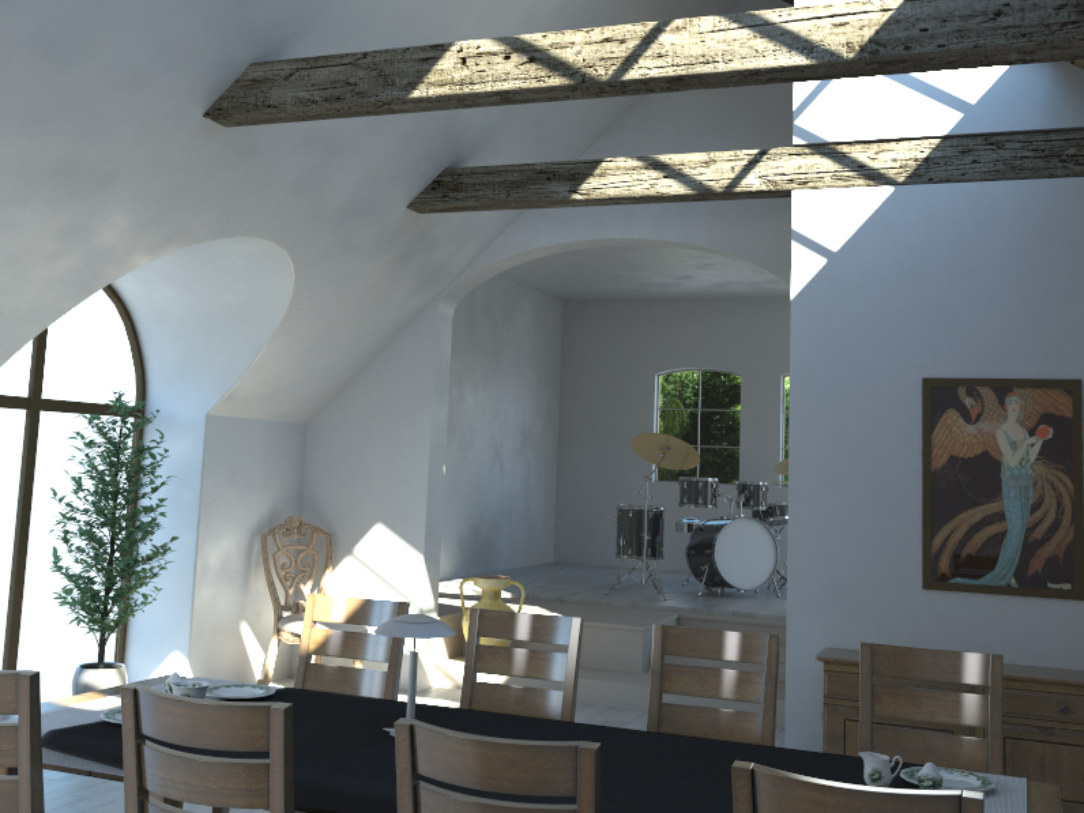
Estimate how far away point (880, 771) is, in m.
3.186
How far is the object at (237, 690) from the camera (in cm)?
415.7
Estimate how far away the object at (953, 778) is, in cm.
332.1
